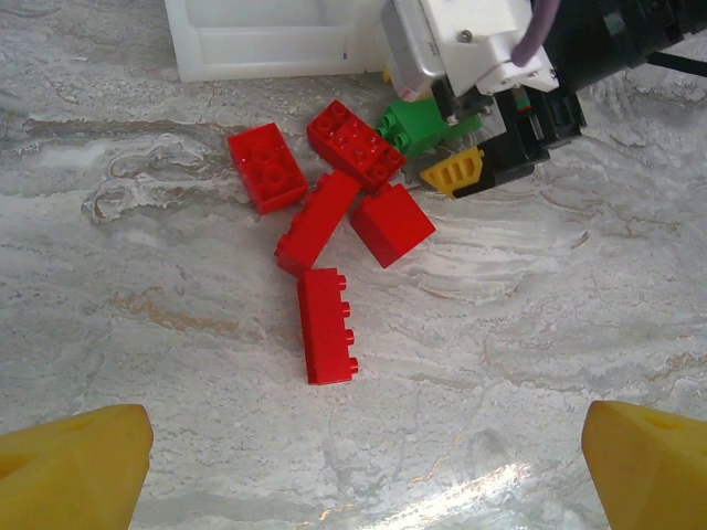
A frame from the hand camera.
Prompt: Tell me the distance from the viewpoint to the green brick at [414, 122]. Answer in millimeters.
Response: 290 mm

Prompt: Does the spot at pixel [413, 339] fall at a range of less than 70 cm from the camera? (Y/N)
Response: Y

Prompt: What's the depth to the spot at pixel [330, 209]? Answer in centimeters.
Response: 25.8 cm

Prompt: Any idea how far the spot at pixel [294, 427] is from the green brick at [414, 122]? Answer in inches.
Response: 8.2 in

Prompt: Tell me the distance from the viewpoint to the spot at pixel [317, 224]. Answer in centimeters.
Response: 25.3 cm

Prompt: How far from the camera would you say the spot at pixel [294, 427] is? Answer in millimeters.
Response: 250 mm

